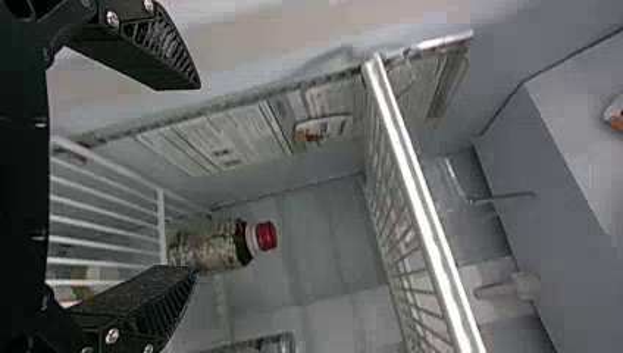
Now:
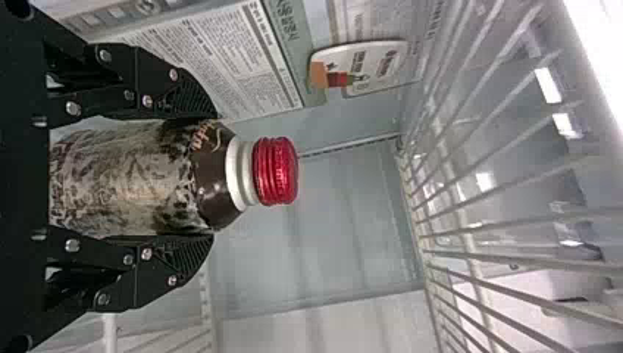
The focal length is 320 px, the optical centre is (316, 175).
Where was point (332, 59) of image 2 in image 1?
[308, 127]
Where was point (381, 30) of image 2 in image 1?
[336, 110]
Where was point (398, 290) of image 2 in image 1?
[369, 287]
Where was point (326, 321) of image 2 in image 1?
[314, 312]
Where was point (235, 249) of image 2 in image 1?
hidden
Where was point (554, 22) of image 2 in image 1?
[382, 127]
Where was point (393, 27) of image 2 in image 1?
[343, 109]
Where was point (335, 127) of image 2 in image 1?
[315, 166]
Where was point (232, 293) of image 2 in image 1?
[241, 296]
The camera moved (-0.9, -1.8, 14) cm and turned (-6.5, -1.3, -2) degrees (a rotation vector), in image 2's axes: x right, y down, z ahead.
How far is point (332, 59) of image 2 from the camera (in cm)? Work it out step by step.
In image 1: (308, 127)
Lens distortion: small
With the camera's turn undone = (308, 127) rotated by (6.5, 1.3, 2) degrees = (318, 89)
Shift in y = 89 − 59 = 30 px
Pixels from centre = 89 − 175 = -86 px
Depth = (focal length × move down − pixels from centre × move ahead) ÷ shift = (320 × (-1.8) − (-86) × 14) ÷ 30 = (-576 − (-1204)) ÷ 30 = 628 ÷ 30 = 20.9 cm
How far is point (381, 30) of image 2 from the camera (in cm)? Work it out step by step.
In image 1: (336, 110)
Lens distortion: small
With the camera's turn undone = (336, 110) rotated by (6.5, 1.3, 2) degrees = (347, 72)
Shift in y = 72 − 30 = 42 px
Pixels from centre = 72 − 175 = -103 px
Depth = (focal length × move down − pixels from centre × move ahead) ÷ shift = (320 × (-1.8) − (-103) × 14) ÷ 42 = (-576 − (-1442)) ÷ 42 = 866 ÷ 42 = 20.6 cm
